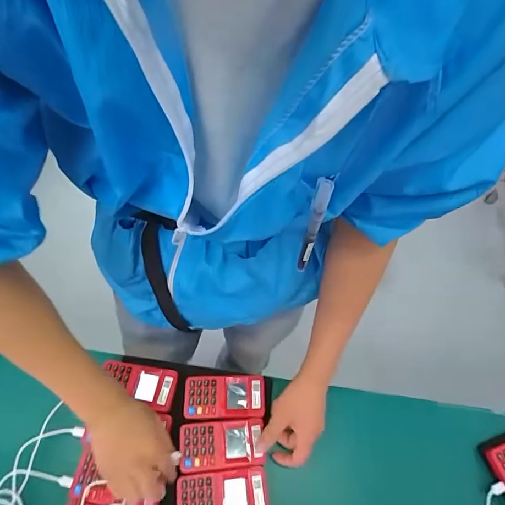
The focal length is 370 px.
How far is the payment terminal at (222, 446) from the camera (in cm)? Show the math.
Opposite edges: (179, 462), (265, 455)
Actual span across the line of sight ≈ 12.3 cm
Span in pixels = √((265 − 179)² + (462 − 455)²) = 86 px
Distance = focal length × actual span ÷ span in pixels = 370 × 12.3 ÷ 86 = 52.9 cm
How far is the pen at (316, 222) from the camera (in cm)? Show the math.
Opposite edges: (327, 177), (302, 269)
Actual span across the line of sight ≈ 8.8 cm
Span in pixels = √((327 − 302)² + (269 − 177)²) = 95 px
Distance = focal length × actual span ÷ span in pixels = 370 × 8.8 ÷ 95 = 34.3 cm
